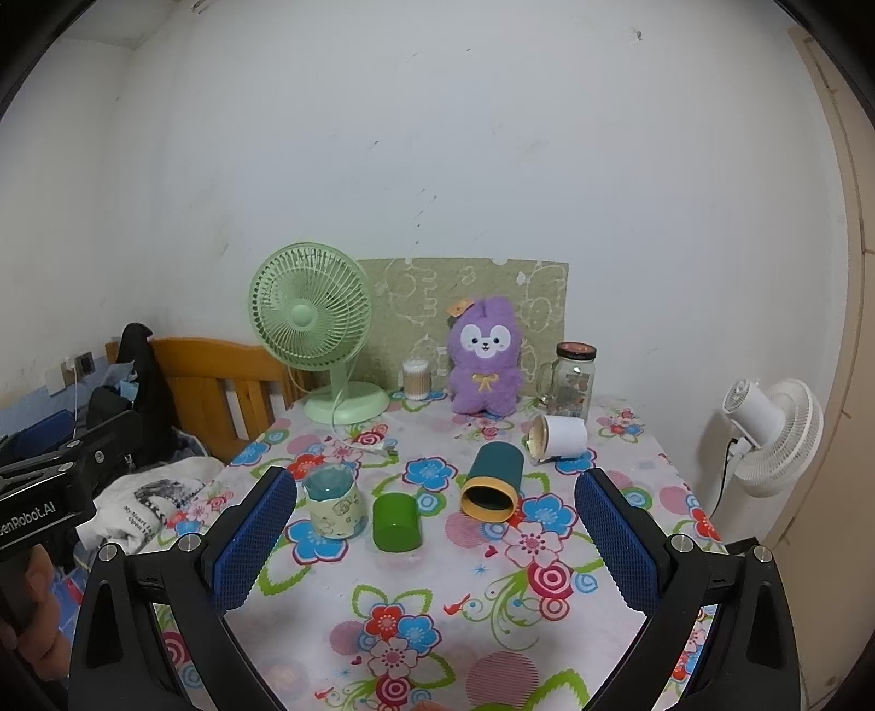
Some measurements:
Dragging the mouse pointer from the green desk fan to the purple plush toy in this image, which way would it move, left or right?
Right.

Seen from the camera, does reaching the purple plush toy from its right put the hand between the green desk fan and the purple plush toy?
No.

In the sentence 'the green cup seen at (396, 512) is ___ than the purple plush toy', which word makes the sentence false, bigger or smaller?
Bigger.

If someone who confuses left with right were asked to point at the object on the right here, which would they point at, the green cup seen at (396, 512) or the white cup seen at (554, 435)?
The green cup.

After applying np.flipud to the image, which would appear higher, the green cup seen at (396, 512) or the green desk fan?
The green cup.

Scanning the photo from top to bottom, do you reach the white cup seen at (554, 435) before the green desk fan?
No.

